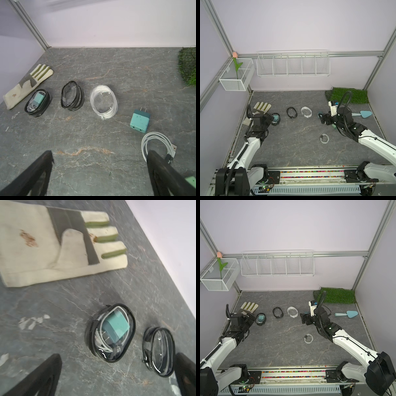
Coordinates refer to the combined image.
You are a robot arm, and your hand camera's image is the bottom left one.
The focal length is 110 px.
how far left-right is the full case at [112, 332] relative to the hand left by 0.003 meters
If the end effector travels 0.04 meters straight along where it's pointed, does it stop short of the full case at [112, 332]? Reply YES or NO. YES
